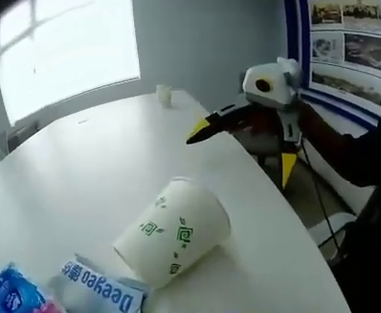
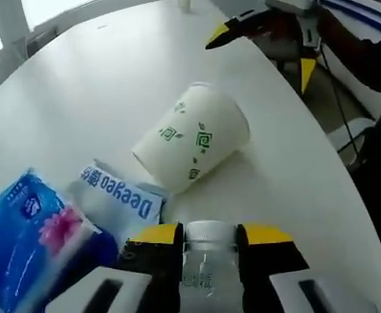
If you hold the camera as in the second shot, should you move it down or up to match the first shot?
Up.
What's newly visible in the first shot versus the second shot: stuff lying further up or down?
Up.
